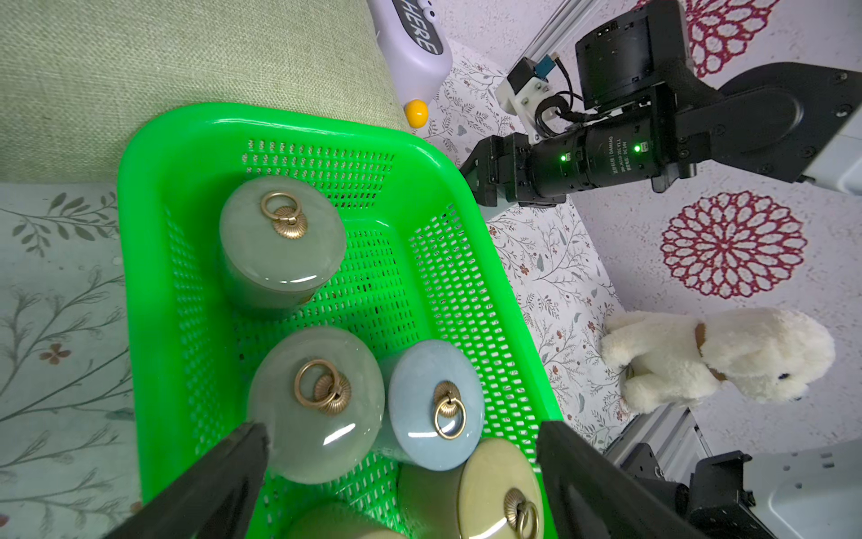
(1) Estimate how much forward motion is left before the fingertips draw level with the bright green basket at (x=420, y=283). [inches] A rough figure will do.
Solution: 9 inches
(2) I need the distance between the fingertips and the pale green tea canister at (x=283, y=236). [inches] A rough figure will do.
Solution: 5 inches
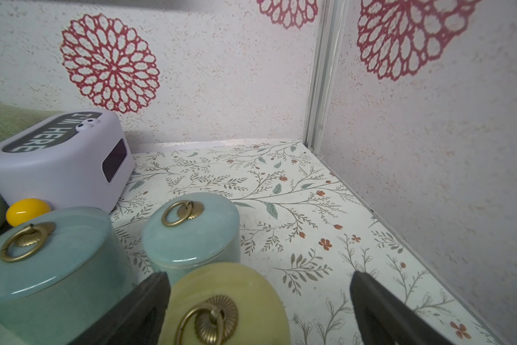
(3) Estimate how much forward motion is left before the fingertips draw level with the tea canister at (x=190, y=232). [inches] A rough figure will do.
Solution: 2 inches
